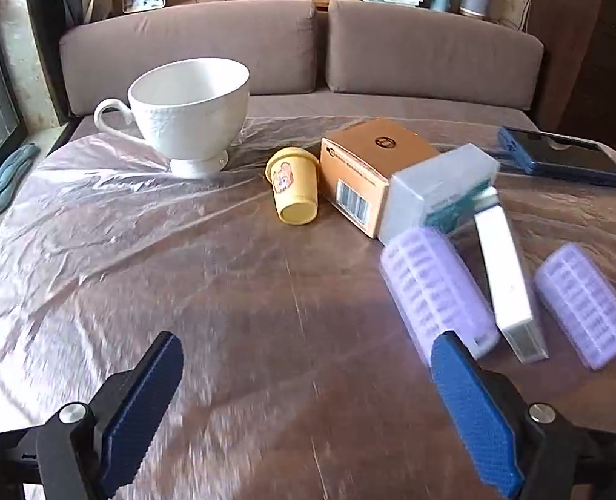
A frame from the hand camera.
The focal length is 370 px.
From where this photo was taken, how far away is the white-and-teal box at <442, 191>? 19.2 centimetres or so.
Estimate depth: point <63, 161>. Estimated at 28.1 centimetres.
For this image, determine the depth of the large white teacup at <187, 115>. 20.6 centimetres, roughly.
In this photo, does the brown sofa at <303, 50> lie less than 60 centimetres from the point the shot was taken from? no
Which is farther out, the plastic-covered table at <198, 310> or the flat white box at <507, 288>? The plastic-covered table, by depth.
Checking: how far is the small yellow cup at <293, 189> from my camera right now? The small yellow cup at <293, 189> sits about 22.3 centimetres away.
